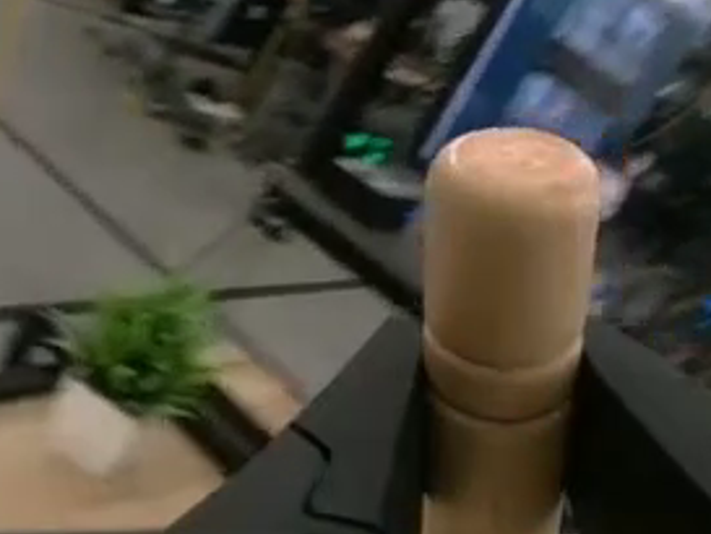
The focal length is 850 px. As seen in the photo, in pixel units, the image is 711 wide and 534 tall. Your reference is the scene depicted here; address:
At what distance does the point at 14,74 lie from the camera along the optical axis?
4285 millimetres

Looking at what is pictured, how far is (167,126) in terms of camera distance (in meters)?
4.813

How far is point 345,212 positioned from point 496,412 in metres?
1.081

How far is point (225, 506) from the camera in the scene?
64 millimetres

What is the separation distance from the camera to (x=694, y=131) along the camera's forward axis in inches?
161.80

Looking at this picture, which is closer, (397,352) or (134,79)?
(397,352)

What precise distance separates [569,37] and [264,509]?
1092 mm

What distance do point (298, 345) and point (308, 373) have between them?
18.3 cm

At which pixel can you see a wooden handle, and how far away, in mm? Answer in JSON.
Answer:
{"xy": [501, 347], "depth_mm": 85}

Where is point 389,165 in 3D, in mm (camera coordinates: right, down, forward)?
(50, -148, 1217)

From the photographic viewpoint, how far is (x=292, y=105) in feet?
16.130

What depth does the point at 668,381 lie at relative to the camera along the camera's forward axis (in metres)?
0.083

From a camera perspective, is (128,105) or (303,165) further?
(128,105)

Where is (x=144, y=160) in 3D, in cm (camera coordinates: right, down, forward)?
(-102.1, -52.5, 413.7)

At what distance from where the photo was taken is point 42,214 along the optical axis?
3.113 m

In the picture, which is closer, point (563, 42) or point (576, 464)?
point (576, 464)

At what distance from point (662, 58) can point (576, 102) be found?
0.243m

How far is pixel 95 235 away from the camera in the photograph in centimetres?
318.2
